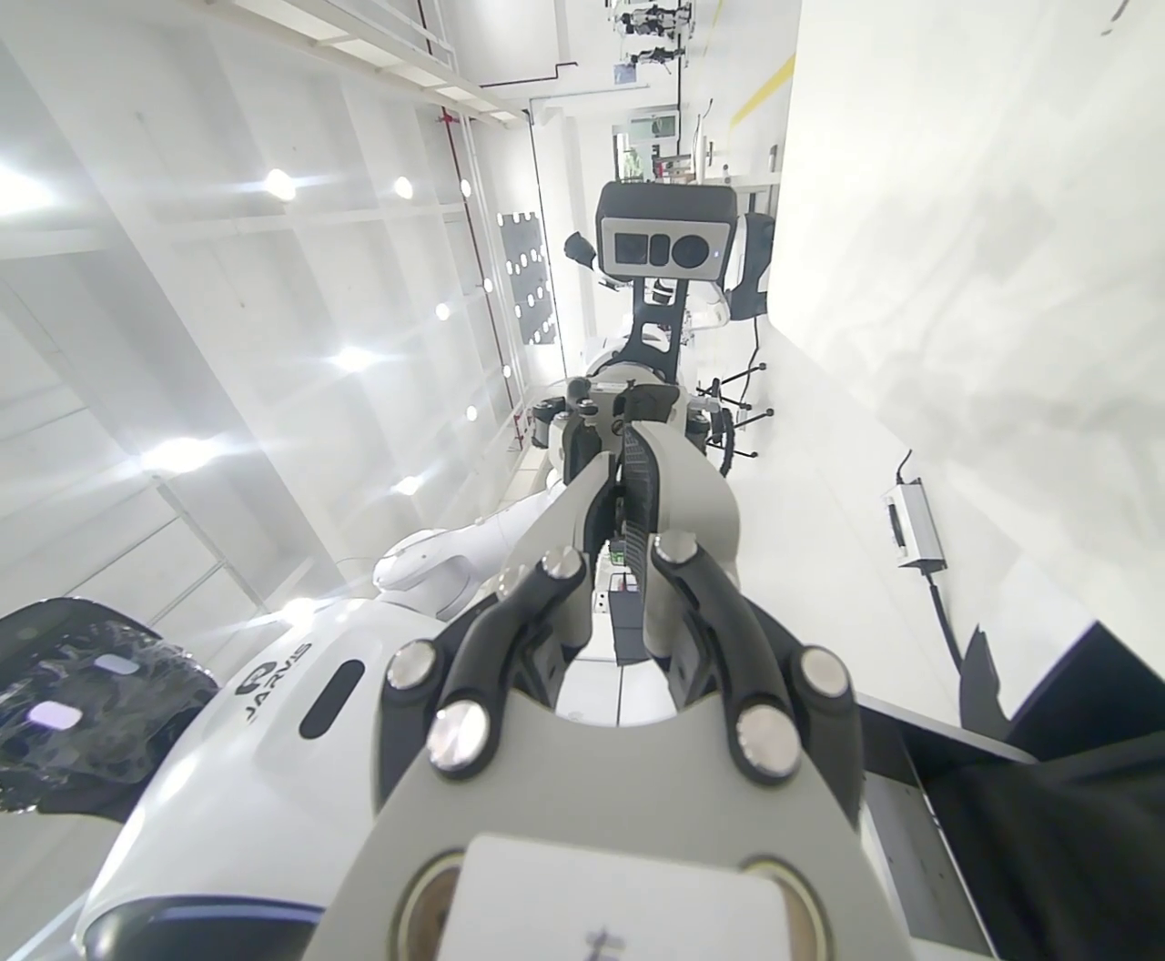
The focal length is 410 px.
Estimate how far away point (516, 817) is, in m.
0.062
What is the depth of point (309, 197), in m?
4.102
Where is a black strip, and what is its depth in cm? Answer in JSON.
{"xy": [321, 715], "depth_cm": 36.2}
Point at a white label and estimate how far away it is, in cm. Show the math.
Pixel: (528, 899)
Endpoints: (455, 897), (782, 897)
Apparent size = 782 - 455 = 327 px
True size ~ 4.3 cm
Distance = focal length * true size / apparent size = 410 * 4.3 / 327 = 5.4 cm
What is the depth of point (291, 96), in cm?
402.5
